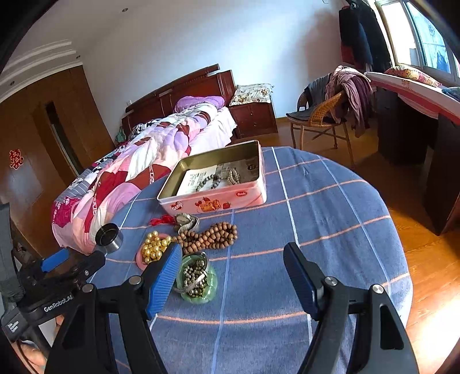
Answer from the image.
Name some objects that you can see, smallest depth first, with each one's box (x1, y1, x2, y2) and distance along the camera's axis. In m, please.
green glass bowl: [176, 254, 218, 304], 0.181 m
brown wooden bead bracelet: [173, 222, 238, 255], 0.241 m
pink bowl: [136, 233, 168, 271], 0.254 m
red string: [150, 215, 175, 226], 0.320 m
pink metal tin box: [157, 140, 267, 216], 0.378 m
wicker chair: [288, 91, 354, 168], 0.968 m
purple pillow: [174, 96, 225, 113], 1.932 m
wooden nightstand: [229, 102, 278, 138], 2.007 m

